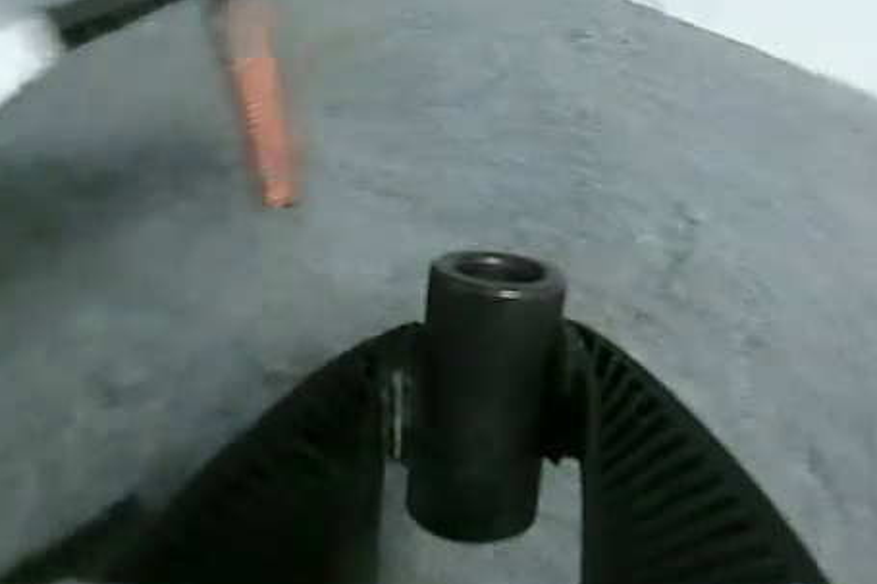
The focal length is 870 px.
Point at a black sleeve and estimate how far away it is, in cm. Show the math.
Position in the image: (486, 372)
Edge pixels: (446, 539), (499, 253)
Size in pixels = sqrt((499 - 446)^2 + (539 - 253)^2) = 291 px
True size: about 4.1 cm
Depth = focal length * true size / size in pixels = 870 * 4.1 / 291 = 12.3 cm
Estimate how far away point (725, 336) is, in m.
0.299
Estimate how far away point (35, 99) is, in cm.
33.8
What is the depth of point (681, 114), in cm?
41.3
